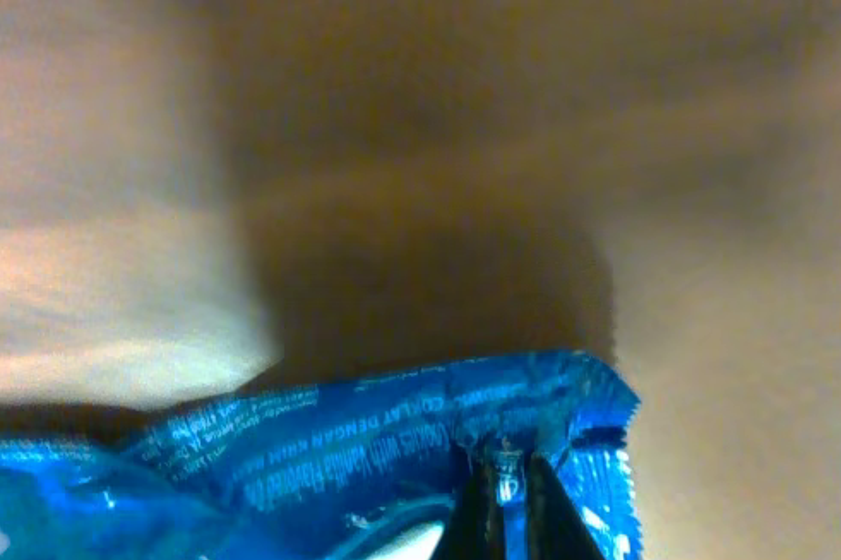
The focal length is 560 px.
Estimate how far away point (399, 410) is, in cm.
10.2
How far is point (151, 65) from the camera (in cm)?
8.1
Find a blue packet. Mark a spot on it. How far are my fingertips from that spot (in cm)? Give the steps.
Where the fingertips would meet: pixel (497, 510), depth ~ 9.5 cm
Blue packet: pixel (295, 482), depth ~ 10.1 cm
Ahead = object depth - fingertip depth = 10.1 - 9.5 = 0.6 cm
Right of the fingertips ~ -3.7 cm
Down from the fingertips ~ -0.3 cm
Straight-line distance = sqrt(ahead**2 + right**2 + down**2) = sqrt(0.6**2 + (-3.7)**2 + (-0.3)**2) = 3.8 cm
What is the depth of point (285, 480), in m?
0.101
